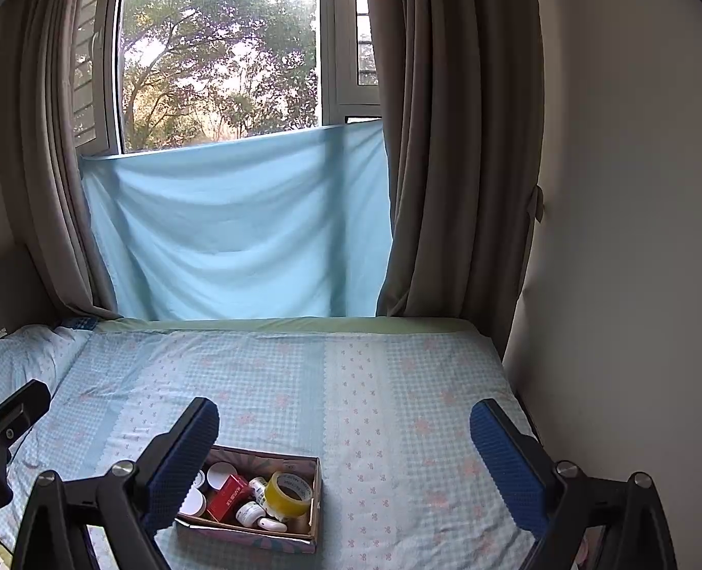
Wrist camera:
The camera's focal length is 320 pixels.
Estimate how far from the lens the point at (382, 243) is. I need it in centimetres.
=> 115.6 cm
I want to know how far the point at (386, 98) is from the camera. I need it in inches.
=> 30.6 in
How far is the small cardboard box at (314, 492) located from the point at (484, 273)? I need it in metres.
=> 0.848 m
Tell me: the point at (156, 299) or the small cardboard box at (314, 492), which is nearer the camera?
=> The small cardboard box at (314, 492)
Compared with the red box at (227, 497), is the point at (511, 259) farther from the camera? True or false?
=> True
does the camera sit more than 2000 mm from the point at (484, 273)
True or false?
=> False
